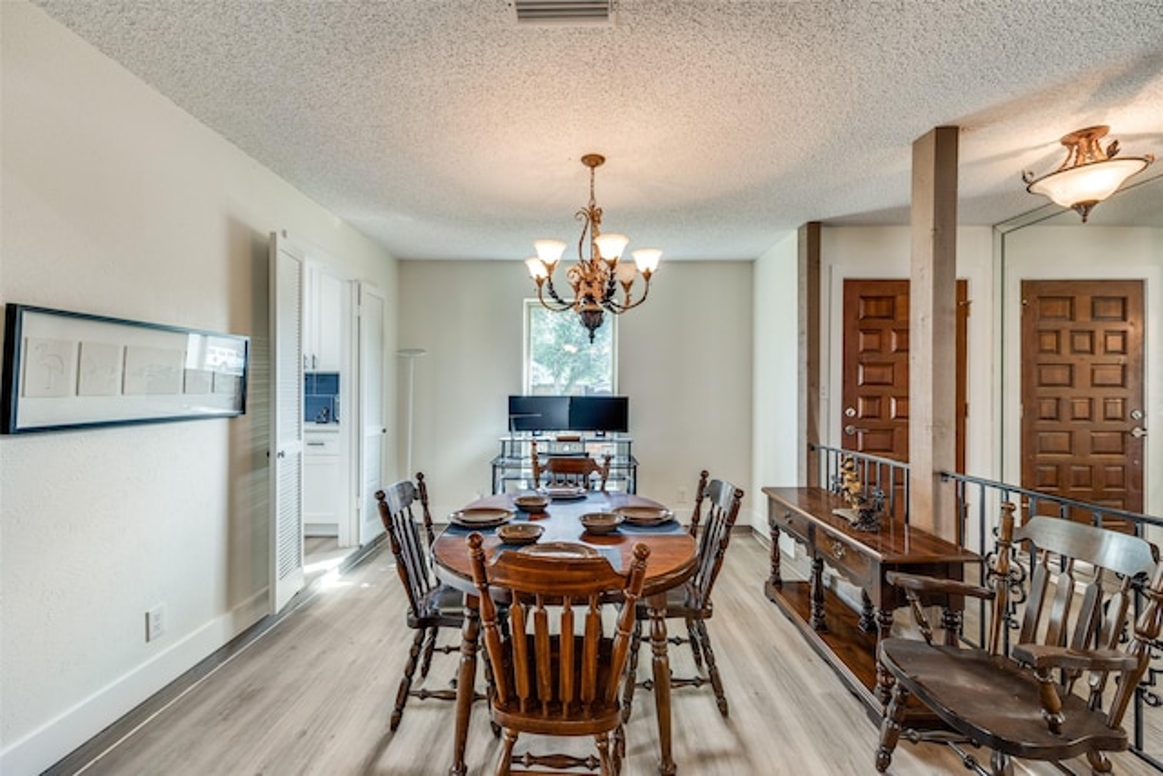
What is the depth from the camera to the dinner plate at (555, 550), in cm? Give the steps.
Edges: (520, 548), (599, 553)
Physical size across the view ≈ 27.0 cm
Size in pixels = √((599 − 520)² + (553 − 548)²) = 79 px
Focal length ≈ 550 px
Depth = focal length × physical size / size in pixels = 550 × 27.0 / 79 = 188.0 cm
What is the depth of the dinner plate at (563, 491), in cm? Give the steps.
Edges: (541, 492), (586, 492)
Physical size across the view ≈ 24.3 cm
Size in pixels = 586 − 541 = 45 px
Depth = focal length × physical size / size in pixels = 550 × 24.3 / 45 = 297.0 cm
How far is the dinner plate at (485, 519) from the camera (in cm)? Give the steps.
Edges: (451, 519), (513, 516)
Physical size across the view ≈ 27.5 cm
Size in pixels = √((513 − 451)² + (519 − 516)²) = 62 px
Depth = focal length × physical size / size in pixels = 550 × 27.5 / 62 = 244.0 cm
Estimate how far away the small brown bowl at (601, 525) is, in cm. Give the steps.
Edges: (580, 522), (621, 522)
Physical size across the view ≈ 16.7 cm
Size in pixels = 621 − 580 = 41 px
Depth = focal length × physical size / size in pixels = 550 × 16.7 / 41 = 224.0 cm
